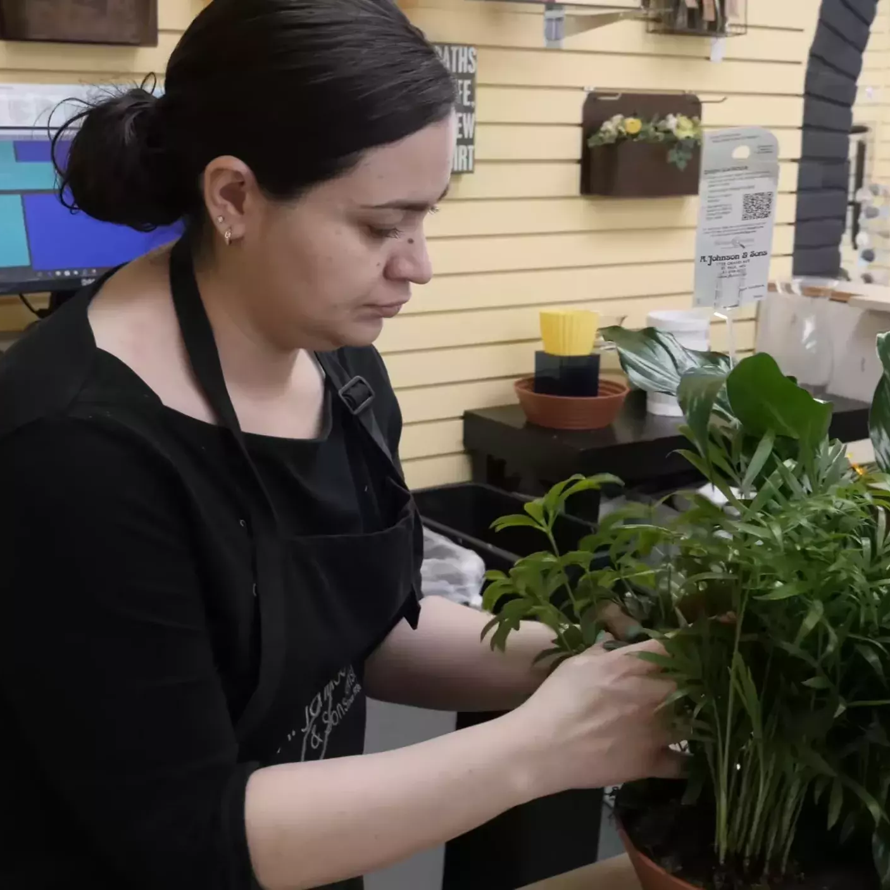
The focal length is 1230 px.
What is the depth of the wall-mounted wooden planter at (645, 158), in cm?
330.7
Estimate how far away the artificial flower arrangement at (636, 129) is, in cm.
332.8
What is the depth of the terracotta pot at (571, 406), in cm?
303.3
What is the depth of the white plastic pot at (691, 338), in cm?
325.4
